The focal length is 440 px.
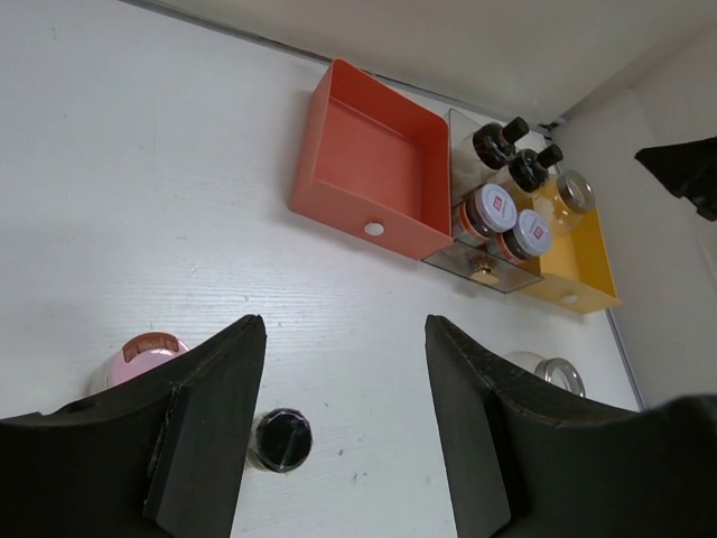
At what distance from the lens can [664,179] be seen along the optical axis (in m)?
0.469

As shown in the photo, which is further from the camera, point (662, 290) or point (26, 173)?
point (662, 290)

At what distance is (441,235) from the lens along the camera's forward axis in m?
0.505

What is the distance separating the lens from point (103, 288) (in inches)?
14.04

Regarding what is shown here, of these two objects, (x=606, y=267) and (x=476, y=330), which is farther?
(x=606, y=267)

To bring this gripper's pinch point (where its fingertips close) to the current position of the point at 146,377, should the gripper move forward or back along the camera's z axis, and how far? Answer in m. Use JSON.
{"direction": "back", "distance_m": 0.058}

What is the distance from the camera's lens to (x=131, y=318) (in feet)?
1.182

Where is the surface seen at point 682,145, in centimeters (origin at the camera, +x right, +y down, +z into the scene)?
(34.7, -14.1, 46.8)

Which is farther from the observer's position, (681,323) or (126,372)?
(681,323)

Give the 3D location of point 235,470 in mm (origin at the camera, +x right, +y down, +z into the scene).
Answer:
(-33, 51, 113)

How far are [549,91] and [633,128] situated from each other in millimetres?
178

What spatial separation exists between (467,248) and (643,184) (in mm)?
492

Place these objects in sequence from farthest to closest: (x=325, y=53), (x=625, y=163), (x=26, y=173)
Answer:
(x=625, y=163) > (x=325, y=53) > (x=26, y=173)

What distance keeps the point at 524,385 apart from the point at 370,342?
39.9cm

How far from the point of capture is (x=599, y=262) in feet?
2.363

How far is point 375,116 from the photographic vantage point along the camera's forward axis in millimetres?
597

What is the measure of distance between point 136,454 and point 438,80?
755mm

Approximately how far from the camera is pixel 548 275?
59.6 centimetres

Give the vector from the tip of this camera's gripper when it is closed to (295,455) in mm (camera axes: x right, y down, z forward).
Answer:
(-38, 103, 139)

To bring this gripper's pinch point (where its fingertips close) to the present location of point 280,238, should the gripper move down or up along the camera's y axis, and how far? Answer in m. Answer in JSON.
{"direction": "up", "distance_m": 0.055}

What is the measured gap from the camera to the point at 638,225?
804 millimetres

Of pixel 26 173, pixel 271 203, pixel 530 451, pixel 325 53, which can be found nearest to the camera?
pixel 530 451

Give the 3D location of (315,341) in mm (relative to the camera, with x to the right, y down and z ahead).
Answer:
(-47, 67, 444)

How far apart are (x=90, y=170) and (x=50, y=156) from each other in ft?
0.100

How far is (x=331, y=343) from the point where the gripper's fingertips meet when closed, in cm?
30.9

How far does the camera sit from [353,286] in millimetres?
494

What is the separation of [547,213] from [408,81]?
0.995 feet
